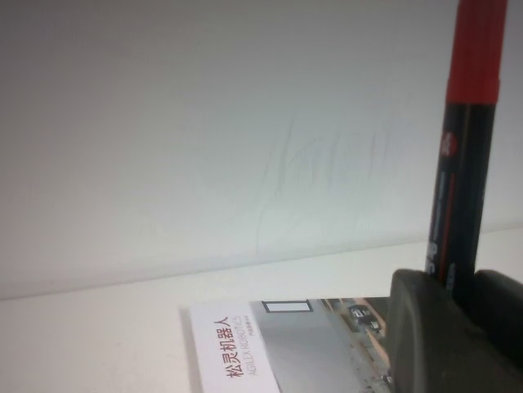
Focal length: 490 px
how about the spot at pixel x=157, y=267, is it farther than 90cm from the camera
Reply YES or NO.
NO
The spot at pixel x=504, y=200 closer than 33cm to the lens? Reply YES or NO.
NO
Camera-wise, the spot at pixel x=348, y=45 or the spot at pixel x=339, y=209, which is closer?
spot at pixel x=348, y=45
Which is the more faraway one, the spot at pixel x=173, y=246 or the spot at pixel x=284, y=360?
spot at pixel x=173, y=246
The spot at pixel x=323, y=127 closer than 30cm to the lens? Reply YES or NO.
NO
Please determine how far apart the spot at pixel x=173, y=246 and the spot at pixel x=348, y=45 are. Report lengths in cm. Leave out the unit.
23.9
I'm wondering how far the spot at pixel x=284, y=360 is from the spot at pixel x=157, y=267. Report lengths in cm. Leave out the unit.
15.4
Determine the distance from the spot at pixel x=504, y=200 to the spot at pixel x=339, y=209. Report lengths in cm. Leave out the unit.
26.5
